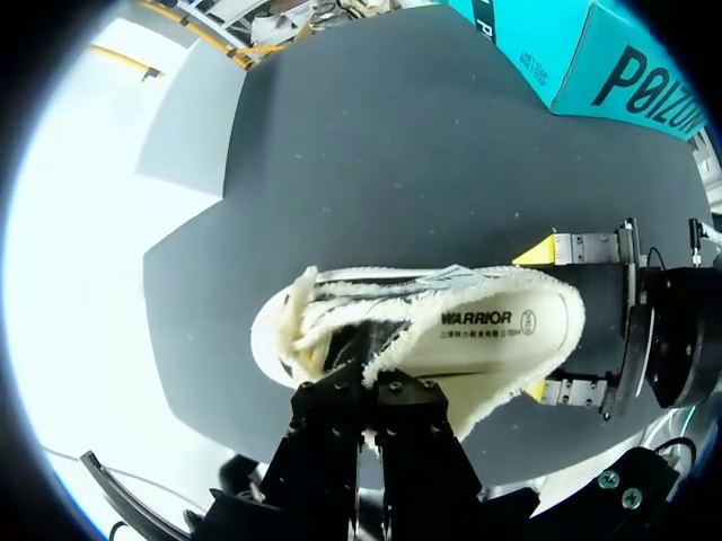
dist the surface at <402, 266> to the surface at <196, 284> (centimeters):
29
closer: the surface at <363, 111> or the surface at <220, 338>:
surface at <363, 111>
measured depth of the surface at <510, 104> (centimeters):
16
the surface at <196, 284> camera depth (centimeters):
29
